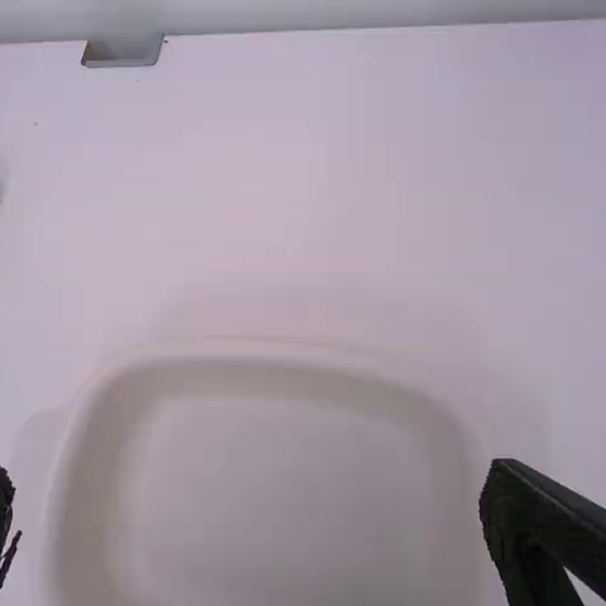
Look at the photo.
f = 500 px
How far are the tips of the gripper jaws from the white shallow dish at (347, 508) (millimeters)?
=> About 159 mm from the white shallow dish at (347, 508).
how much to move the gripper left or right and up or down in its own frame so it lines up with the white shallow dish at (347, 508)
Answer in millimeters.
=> The alignment correction needed for the white shallow dish at (347, 508) in the gripper's frame is 47 mm to the right and 114 mm down.
